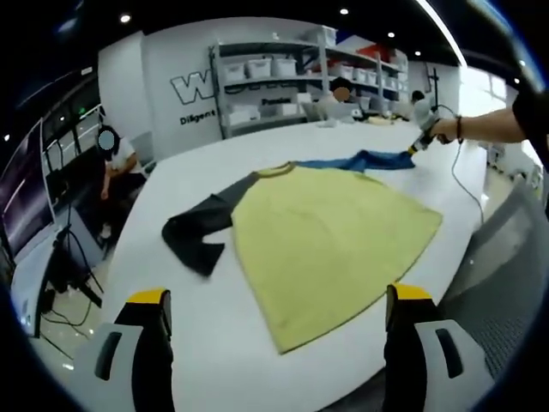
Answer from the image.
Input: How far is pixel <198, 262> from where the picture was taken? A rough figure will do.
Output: 10 inches
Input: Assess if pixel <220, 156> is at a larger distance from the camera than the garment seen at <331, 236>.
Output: yep
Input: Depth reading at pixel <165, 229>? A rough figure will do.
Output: 13 inches
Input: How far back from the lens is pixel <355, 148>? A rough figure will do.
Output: 25 inches
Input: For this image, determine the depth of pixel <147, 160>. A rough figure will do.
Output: 63 inches
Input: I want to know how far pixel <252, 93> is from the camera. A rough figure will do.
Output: 95 inches
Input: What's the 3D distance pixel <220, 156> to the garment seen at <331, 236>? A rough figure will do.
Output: 25 inches
